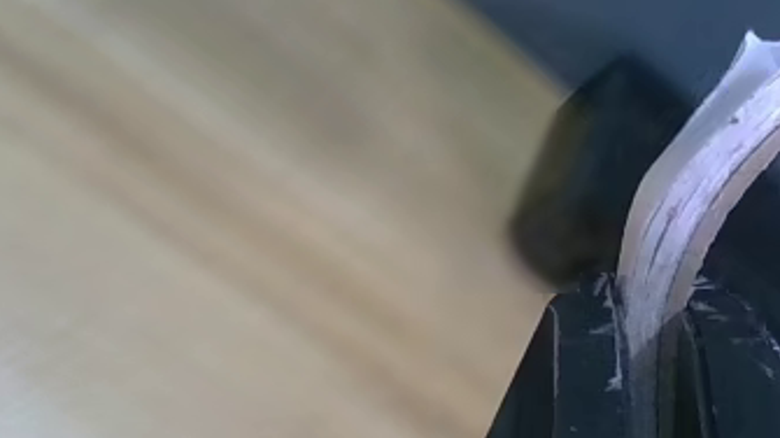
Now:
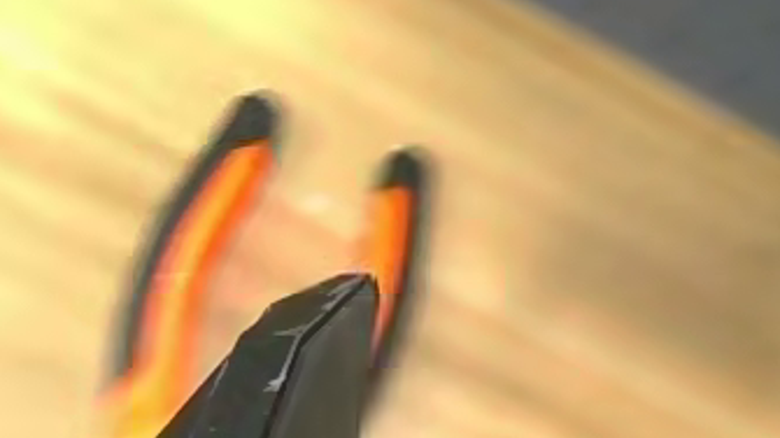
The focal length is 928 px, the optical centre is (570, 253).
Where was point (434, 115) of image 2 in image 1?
out of view
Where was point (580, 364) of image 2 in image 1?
[132, 76]
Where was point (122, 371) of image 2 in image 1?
out of view
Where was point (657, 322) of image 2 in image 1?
[230, 62]
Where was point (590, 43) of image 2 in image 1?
out of view
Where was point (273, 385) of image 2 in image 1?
on the gripper
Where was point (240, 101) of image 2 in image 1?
out of view
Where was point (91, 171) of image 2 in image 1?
out of view
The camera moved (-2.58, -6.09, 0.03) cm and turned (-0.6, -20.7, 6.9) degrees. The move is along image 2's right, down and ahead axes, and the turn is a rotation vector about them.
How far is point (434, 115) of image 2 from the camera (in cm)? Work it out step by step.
In image 1: out of view, so can't triangulate
Depth ~ 24.9 cm
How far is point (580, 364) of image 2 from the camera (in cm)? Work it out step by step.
In image 1: (132, 76)
Lens distortion: small
With the camera's turn undone = (132, 76) rotated by (0.6, 20.7, -6.9) degrees = (478, 113)
Disparity in y = 113 - 364 = -251 px
Pixels from centre = 113 - 253 = -140 px
Depth = (focal length * move down - pixels from centre * move ahead) / disparity = (928 * (-6.09) - (-140) * 0.03) / (-251) = (-5651.52 - (-4.2)) / (-251) = -5647.32 / (-251) = 22.5 cm
